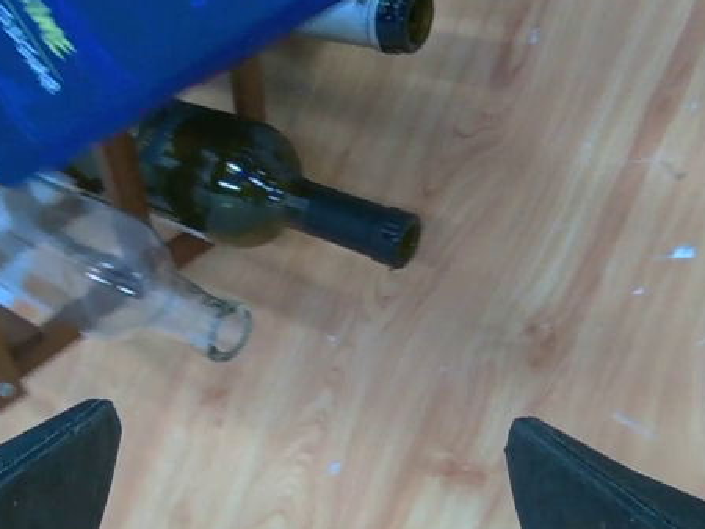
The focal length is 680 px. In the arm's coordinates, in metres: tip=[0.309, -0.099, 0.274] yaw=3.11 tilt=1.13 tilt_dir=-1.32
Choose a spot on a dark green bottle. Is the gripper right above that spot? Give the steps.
Dark green bottle: at (265, 191)
Where the gripper would land: (560, 452)
Error right in the picture ≈ -0.127 m
Error up in the picture ≈ 0.136 m
Picture right, in the arm's axes = (cos(yaw), sin(yaw)) = (cos(3.11), sin(3.11)) = (-1.000, 0.032)
Picture up, in the arm's axes = (-sin(yaw), cos(yaw)) = (-0.032, -1.000)
Move = error right × picture right + error up × picture up = -0.127 × (-1.000, 0.032) + 0.136 × (-0.032, -1.000) = (0.123, -0.140) m
New position = tip + move = (0.309, -0.099) + (0.123, -0.140) = (0.432, -0.239) m
Length of the move = √(0.123² + (-0.140)²) = 0.186 m
Lined up (within 0.02 m)? 0.186 ≥ 0.02, so no
